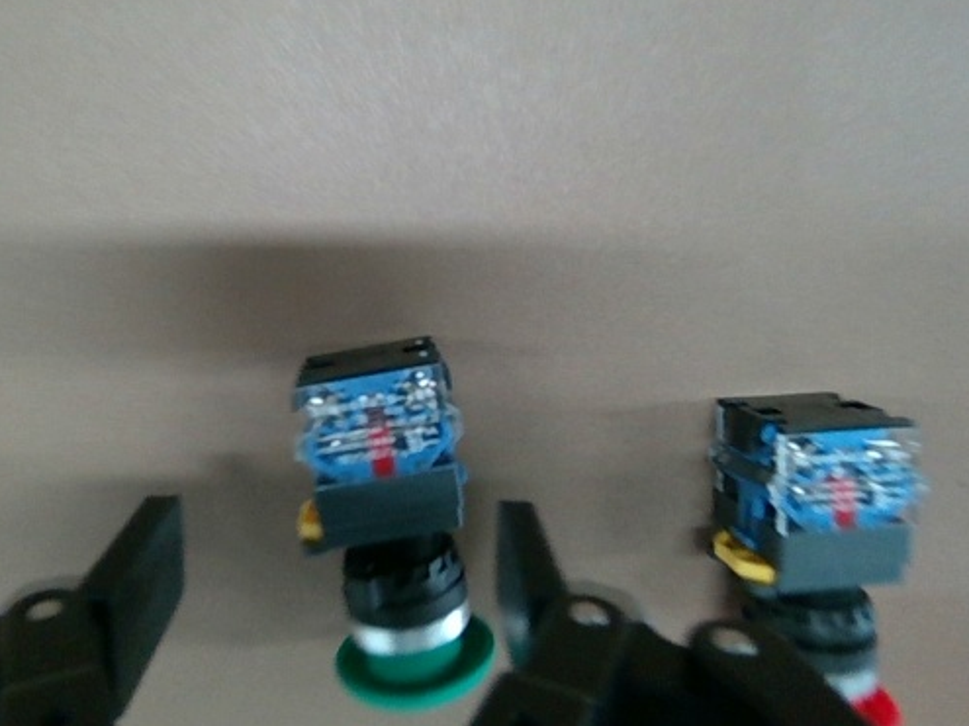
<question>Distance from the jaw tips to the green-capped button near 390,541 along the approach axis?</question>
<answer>0.01 m</answer>
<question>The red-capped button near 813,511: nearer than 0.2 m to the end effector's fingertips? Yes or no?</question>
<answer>Yes</answer>
